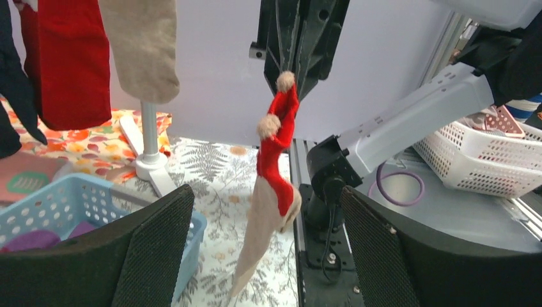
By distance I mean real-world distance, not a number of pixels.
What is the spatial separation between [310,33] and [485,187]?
27.09 inches

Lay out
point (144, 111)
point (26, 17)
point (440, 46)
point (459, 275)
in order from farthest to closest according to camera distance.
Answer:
1. point (440, 46)
2. point (144, 111)
3. point (26, 17)
4. point (459, 275)

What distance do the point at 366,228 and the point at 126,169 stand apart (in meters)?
0.511

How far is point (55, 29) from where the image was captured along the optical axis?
0.307 metres

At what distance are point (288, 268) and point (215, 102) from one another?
0.465 meters

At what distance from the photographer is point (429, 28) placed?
642 millimetres

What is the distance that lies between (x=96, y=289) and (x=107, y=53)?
1.250 ft

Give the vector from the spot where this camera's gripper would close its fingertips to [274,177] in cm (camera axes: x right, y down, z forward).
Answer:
(0.3, -0.6, 2.0)

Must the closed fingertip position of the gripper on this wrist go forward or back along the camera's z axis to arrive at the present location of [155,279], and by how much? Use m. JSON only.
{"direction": "back", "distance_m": 0.048}

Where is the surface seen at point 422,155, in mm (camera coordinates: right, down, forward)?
(422, -2, 766)

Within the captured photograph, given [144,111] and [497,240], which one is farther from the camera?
[497,240]

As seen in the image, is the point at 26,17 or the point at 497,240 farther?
the point at 497,240

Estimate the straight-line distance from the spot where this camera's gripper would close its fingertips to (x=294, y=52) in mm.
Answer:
115

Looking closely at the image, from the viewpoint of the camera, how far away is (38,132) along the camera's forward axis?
400mm

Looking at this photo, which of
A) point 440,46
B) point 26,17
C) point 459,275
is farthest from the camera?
point 440,46

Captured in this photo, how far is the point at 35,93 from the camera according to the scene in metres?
0.373

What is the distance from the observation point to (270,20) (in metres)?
0.237

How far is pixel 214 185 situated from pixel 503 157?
24.87 inches

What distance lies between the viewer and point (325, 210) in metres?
0.445

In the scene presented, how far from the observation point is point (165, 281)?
11.1 cm

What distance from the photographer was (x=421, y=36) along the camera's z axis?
65.0 cm

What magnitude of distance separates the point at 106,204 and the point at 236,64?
433 millimetres

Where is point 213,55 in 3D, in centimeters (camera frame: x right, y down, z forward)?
(-14.2, -24.0, 65.3)

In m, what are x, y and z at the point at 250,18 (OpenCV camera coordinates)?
(-0.049, -0.311, 0.616)

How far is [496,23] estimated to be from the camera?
0.306 metres

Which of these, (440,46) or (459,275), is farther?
(440,46)

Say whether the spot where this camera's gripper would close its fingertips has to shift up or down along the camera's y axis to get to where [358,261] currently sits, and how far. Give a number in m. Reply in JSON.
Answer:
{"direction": "down", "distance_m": 0.028}
